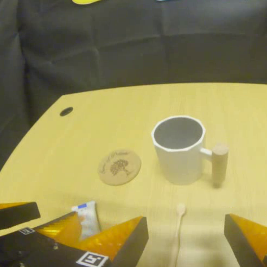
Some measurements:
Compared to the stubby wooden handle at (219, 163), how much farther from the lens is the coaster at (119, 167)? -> 133mm
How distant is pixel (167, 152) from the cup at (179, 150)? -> 17mm
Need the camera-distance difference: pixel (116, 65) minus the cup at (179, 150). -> 510mm
